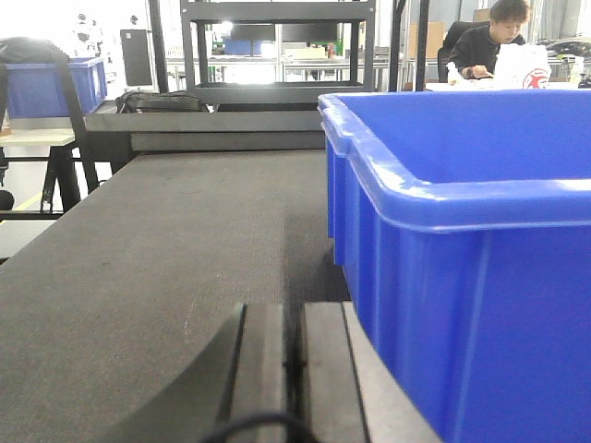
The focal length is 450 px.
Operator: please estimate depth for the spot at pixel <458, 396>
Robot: In this image, the depth of the spot at pixel <458, 396> is roughly 0.223m.
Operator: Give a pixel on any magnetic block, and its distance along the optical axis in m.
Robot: I'd need a view that shows the magnetic block, and this one doesn't.
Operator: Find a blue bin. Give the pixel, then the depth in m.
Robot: <480, 239>, 0.192m
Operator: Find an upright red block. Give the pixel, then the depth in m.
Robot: I can't answer that: there isn't an upright red block in the photo.
